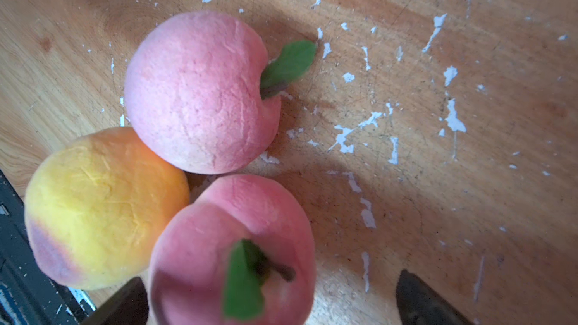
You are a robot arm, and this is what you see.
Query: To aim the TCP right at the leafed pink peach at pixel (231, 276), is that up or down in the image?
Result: Up.
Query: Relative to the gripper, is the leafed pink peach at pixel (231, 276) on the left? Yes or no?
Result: Yes.
